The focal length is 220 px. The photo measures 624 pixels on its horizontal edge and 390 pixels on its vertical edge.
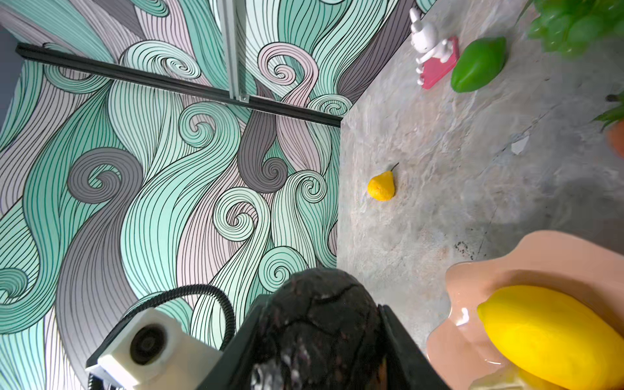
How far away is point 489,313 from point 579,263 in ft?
0.248

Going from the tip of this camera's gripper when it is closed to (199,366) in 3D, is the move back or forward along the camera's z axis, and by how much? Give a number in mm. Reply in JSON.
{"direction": "forward", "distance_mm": 65}

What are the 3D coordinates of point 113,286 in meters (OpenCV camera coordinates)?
(-0.569, 0.243, 0.598)

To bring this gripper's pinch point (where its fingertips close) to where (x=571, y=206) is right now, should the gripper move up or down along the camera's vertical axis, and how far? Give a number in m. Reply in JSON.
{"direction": "up", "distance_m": 0.037}

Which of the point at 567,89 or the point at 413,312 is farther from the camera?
the point at 413,312

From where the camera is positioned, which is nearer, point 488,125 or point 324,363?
point 324,363

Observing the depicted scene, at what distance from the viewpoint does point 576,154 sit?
20.8 centimetres

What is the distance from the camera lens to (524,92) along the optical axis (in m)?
0.255

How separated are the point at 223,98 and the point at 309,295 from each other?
82.2cm

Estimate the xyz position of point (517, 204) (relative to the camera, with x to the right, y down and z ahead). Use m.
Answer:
(0.224, 0.013, 0.251)

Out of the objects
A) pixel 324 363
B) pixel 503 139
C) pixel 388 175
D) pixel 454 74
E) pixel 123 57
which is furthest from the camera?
pixel 123 57

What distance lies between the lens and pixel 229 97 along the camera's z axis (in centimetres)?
75.2

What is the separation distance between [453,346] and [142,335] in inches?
11.86

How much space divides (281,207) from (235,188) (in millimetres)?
165

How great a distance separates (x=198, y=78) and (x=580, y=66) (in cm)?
84.3

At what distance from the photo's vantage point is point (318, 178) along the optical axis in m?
0.832

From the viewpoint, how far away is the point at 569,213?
0.208 metres

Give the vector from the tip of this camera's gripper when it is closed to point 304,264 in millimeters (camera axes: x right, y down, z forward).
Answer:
(-55, 186, 672)

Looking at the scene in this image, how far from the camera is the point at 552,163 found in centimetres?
22.4

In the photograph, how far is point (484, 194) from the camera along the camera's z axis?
28.8 cm

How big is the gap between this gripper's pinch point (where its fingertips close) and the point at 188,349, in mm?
129

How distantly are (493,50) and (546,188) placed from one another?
0.162m

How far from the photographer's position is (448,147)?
1.149ft

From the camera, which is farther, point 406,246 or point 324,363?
point 406,246

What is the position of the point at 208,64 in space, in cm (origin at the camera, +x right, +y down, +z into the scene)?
(-33.2, -35.1, 64.4)

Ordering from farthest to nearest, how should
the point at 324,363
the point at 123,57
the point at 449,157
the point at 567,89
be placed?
1. the point at 123,57
2. the point at 449,157
3. the point at 567,89
4. the point at 324,363

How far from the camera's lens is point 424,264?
0.373 m
